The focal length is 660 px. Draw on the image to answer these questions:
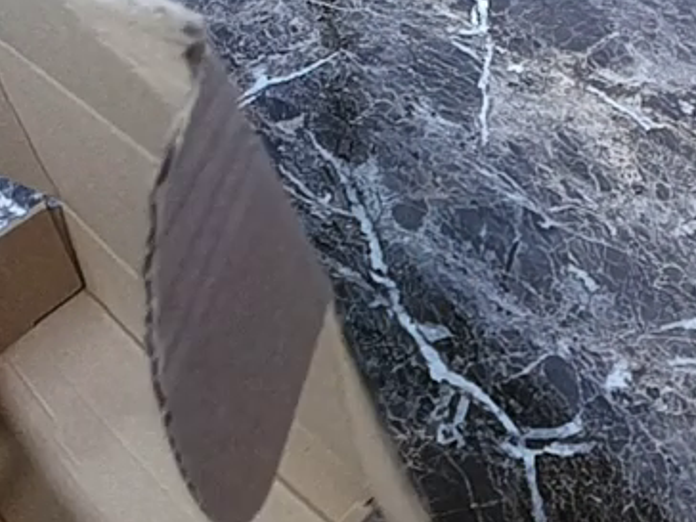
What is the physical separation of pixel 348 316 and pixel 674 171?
6.81 inches

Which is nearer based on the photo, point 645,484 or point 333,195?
point 645,484

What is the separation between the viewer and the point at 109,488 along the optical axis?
0.226m

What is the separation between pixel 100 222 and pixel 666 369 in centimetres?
21.9

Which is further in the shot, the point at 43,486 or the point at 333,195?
the point at 333,195

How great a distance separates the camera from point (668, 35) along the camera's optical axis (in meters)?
0.350

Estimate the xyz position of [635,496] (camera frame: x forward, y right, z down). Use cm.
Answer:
(20.9, 10.3, 8.4)

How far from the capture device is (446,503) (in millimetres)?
217

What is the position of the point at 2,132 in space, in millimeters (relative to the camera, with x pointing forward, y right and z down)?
(222, -131, -49)

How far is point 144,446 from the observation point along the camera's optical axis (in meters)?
0.234

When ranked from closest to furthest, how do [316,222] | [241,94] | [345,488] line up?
[345,488]
[316,222]
[241,94]

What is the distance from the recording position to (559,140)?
1.005 feet

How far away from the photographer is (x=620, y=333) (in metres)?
0.245

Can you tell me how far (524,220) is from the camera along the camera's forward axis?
28.1 centimetres

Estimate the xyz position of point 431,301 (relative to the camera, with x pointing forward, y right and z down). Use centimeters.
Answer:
(26.4, 3.4, 1.6)

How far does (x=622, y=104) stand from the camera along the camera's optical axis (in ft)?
1.044

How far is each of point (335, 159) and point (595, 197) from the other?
0.407 ft

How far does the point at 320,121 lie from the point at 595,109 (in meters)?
0.143

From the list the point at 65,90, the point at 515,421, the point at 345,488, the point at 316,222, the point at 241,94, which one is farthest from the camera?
the point at 241,94

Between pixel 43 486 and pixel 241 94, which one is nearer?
pixel 43 486

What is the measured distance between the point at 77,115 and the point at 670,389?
0.751 ft

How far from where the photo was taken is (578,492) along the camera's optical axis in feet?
0.697

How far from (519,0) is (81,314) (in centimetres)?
30.7
